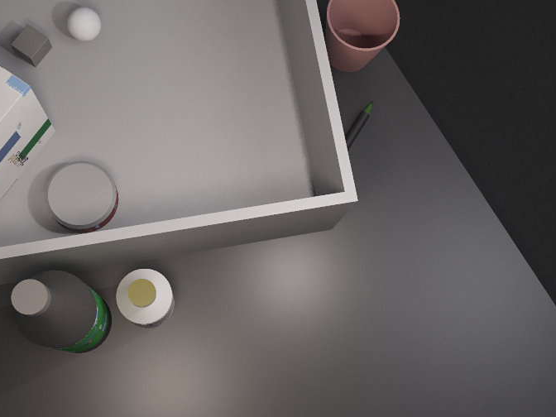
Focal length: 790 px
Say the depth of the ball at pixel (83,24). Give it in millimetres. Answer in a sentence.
I'd estimate 998 millimetres.
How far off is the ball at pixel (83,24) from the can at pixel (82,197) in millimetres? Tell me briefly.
Best guess: 222 millimetres.
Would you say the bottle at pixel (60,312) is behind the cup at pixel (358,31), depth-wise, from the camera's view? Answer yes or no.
No.
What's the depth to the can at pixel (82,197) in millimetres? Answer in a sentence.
I'd say 957 millimetres.
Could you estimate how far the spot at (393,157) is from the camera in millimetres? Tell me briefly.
Roughly 1048 millimetres.
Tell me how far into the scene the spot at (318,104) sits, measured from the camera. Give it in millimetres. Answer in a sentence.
I'd say 916 millimetres.
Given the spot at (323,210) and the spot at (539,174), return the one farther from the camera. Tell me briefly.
The spot at (539,174).
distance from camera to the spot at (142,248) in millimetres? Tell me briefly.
Approximately 898 millimetres.
